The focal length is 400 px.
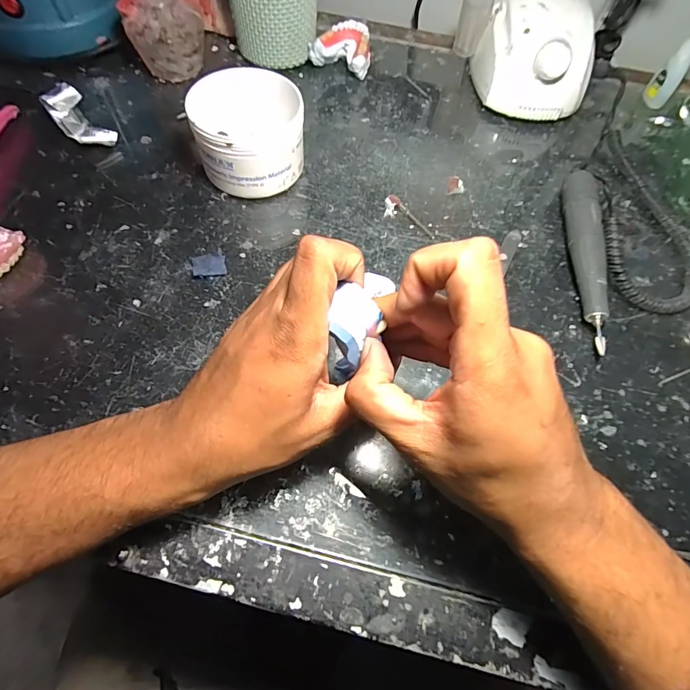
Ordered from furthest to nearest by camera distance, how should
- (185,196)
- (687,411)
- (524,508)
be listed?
(185,196) → (687,411) → (524,508)

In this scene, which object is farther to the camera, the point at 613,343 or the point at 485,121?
the point at 485,121

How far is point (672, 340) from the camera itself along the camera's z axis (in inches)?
12.20

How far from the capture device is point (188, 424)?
0.633ft

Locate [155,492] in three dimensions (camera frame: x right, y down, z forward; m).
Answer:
(-0.090, 0.070, 0.190)

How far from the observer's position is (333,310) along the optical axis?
196mm

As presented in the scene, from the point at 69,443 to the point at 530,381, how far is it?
0.215m

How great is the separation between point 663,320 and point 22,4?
638 mm

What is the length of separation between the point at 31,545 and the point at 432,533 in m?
0.204

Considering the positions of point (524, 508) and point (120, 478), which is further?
point (120, 478)

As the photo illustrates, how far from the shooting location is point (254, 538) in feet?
0.772

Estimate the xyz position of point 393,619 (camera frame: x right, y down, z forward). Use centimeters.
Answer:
(2.7, 15.1, 21.9)

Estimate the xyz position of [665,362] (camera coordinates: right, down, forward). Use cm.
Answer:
(24.2, 1.3, 30.1)

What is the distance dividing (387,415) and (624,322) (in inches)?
9.89

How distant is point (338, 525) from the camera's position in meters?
0.239

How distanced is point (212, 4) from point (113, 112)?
0.179 metres

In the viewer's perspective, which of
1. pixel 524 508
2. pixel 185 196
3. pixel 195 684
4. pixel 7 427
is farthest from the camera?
pixel 195 684

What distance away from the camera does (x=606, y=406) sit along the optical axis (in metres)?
0.283

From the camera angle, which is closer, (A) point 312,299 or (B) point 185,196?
(A) point 312,299

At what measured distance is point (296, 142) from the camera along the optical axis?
1.082 ft

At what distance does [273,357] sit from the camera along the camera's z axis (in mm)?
186

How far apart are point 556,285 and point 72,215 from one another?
40.7 centimetres

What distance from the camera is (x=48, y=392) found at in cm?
26.4
